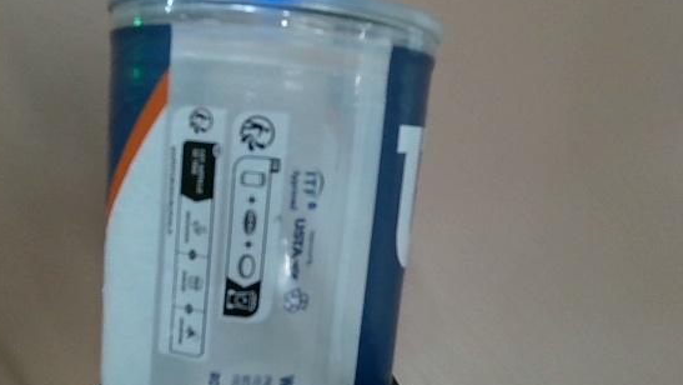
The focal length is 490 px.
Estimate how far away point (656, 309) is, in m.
0.216
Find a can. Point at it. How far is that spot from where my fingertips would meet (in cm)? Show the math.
Where the fingertips would meet: at (254, 361), depth ≈ 16.4 cm
Can: at (271, 99), depth ≈ 8.6 cm
Forward = object depth - fingertip depth = 8.6 - 16.4 = -7.8 cm
Right of the fingertips ≈ 0.8 cm
Down from the fingertips ≈ -7.5 cm
Total distance = √(forward² + right² + down²) = √((-7.8)² + 0.8² + (-7.5)²) = 10.9 cm
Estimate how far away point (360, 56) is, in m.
0.089
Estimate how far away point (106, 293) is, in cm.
9.8
